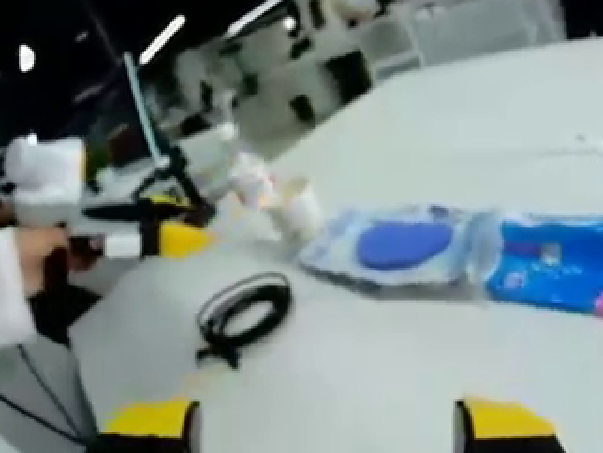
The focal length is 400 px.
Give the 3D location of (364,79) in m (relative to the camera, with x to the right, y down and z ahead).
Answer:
(0.548, -1.302, 3.312)

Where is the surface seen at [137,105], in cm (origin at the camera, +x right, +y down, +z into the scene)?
(-34.0, -24.9, 74.6)

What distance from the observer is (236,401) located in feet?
1.065

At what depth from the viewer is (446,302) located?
0.309 m

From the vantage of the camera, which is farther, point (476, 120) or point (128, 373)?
point (476, 120)

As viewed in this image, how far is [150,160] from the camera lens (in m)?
0.777

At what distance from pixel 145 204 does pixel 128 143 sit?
20.41 inches

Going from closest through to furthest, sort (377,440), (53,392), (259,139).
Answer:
(377,440)
(53,392)
(259,139)

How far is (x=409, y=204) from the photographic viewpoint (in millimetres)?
471

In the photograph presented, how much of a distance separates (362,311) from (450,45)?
103.9 cm

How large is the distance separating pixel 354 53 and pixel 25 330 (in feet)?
11.272

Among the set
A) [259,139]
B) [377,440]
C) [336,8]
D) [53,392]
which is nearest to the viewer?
[377,440]

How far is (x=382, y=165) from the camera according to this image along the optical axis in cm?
61.5

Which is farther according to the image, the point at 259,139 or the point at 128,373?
the point at 259,139

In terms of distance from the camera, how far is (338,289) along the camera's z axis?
40.0 centimetres

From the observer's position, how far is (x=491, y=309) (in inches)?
10.94

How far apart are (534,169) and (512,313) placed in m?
0.221

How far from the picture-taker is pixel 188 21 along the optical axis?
4292 millimetres

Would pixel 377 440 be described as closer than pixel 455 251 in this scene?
Yes

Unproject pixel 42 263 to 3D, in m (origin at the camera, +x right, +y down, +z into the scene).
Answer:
(-0.238, 0.033, 0.306)

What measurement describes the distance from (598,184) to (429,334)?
23.9 centimetres

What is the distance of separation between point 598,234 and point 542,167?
0.179 metres

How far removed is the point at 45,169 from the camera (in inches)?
11.00
